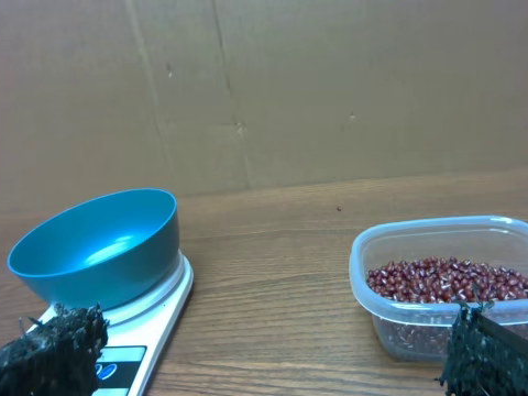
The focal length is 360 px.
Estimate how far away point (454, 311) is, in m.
0.235
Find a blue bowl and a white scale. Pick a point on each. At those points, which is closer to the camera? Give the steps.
Blue bowl: at (108, 231), depth: about 44.3 cm
White scale: at (142, 319), depth: about 34.7 cm
Comparison: 34.7 < 44.3
Closer to the camera: white scale
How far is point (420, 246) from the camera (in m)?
0.336
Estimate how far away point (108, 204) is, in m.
0.442
